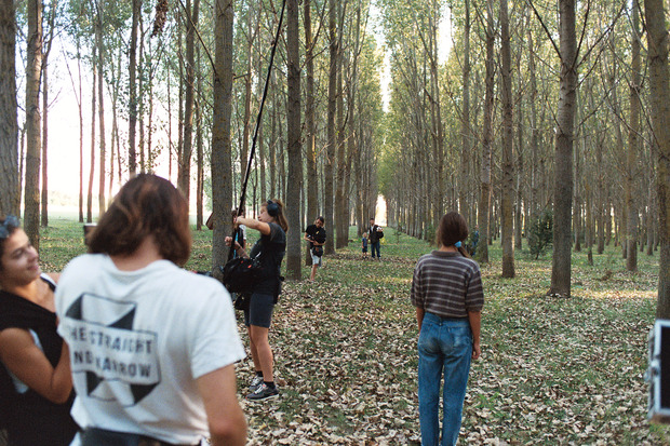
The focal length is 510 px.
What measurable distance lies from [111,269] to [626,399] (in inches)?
242

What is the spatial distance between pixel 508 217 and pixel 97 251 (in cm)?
1692

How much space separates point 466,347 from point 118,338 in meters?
3.16

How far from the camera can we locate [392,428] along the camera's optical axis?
5254 millimetres

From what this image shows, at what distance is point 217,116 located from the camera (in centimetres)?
915

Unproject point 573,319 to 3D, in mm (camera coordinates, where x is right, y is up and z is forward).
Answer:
(4856, -1960, 10359)

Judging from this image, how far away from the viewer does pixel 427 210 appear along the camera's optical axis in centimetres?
3678

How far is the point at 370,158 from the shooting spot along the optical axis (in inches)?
1725

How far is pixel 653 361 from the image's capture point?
170cm

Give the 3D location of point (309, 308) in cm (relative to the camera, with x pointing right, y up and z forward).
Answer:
(-55, -186, 1110)

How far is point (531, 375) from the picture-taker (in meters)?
6.87

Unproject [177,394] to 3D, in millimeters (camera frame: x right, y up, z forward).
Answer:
(-497, -543, 1607)

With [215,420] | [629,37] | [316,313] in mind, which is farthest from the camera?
[629,37]

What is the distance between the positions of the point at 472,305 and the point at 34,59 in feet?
31.8

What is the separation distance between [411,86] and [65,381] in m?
30.0

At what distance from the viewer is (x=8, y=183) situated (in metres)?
4.65

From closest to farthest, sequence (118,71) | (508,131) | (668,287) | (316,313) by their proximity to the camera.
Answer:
(668,287)
(316,313)
(508,131)
(118,71)

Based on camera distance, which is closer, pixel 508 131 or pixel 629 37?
pixel 508 131

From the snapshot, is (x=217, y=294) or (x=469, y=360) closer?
(x=217, y=294)

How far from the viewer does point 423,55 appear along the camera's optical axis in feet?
96.4

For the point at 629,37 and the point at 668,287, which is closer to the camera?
the point at 668,287

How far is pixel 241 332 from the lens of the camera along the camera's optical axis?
8664 mm

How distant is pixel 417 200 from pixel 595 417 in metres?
42.1
